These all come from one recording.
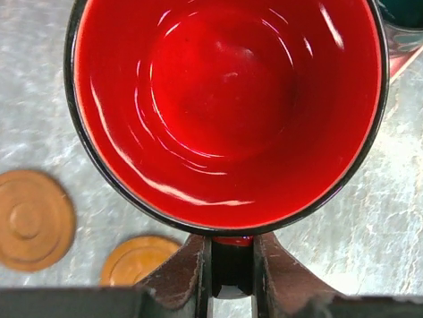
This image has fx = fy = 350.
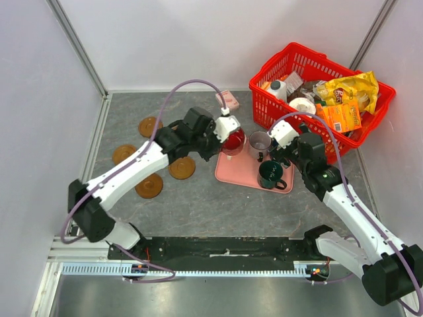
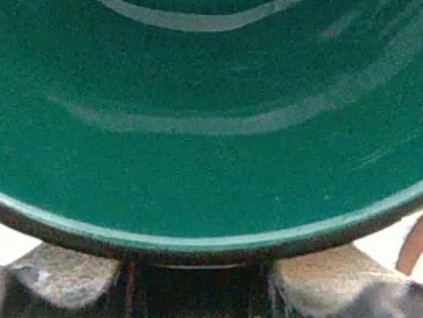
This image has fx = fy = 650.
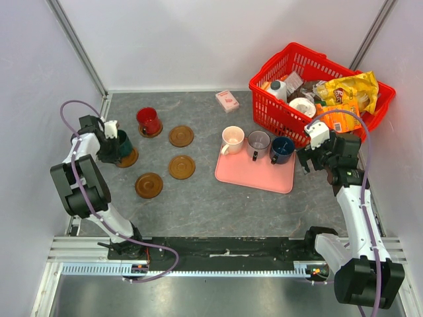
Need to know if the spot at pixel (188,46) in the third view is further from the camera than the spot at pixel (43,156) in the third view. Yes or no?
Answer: yes
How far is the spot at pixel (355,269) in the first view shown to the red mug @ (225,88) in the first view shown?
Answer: roughly 27.0 cm
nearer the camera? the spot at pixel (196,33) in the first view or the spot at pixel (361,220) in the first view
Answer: the spot at pixel (196,33) in the first view
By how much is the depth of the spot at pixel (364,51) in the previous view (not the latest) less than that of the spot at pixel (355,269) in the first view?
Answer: 21.9 cm
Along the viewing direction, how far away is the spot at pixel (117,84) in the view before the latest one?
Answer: roughly 11.6 cm
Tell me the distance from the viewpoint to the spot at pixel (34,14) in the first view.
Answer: roughly 38.5 cm
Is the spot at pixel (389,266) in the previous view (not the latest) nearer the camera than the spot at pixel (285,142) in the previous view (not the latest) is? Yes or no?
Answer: no
